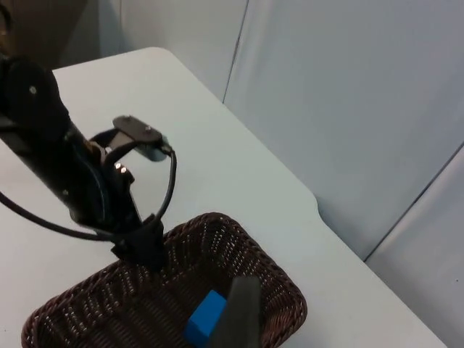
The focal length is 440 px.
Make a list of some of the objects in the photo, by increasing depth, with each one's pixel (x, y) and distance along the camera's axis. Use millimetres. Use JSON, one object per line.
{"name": "blue block", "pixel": [200, 325], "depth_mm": 519}
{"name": "brown wicker basket", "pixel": [122, 305], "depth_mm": 566}

